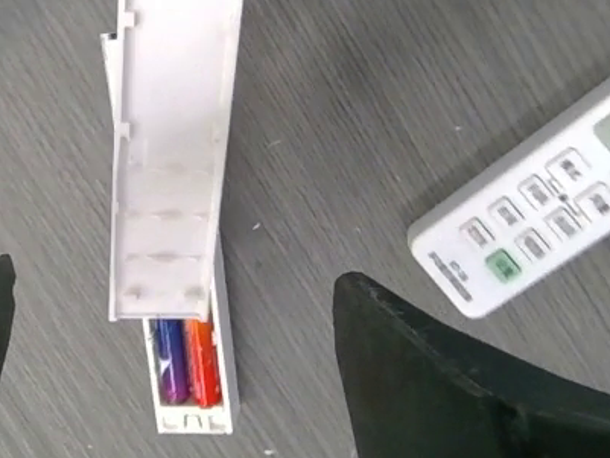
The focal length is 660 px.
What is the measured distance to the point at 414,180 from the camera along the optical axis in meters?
0.243

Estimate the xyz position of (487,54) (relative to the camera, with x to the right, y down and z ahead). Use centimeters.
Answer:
(5.9, -5.9, 23.2)

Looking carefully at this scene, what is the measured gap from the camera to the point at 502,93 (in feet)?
0.769

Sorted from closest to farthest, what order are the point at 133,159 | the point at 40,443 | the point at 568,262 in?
the point at 133,159 < the point at 568,262 < the point at 40,443

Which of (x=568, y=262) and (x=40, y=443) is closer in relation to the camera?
(x=568, y=262)

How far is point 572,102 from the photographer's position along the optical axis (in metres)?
0.234

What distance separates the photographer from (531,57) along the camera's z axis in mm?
231

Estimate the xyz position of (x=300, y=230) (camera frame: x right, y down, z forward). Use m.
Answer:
(-0.003, 0.000, 0.249)

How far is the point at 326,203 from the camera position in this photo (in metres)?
0.246

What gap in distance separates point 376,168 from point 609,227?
74mm

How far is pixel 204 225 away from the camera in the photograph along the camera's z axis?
17.8 cm

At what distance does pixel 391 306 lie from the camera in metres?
0.118

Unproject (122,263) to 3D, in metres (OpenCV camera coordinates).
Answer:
(-0.052, 0.010, 0.181)

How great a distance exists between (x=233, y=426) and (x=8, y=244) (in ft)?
0.385

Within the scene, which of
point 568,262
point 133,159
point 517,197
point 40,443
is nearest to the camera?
point 133,159

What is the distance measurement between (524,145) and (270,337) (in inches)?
4.48

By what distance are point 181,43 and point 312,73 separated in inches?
3.49

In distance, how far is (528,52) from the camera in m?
0.231

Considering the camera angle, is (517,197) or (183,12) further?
(517,197)

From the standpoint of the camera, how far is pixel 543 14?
0.228 m

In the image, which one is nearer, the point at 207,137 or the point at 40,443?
the point at 207,137

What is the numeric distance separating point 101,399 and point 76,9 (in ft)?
0.525

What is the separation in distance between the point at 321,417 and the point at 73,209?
12.9 centimetres
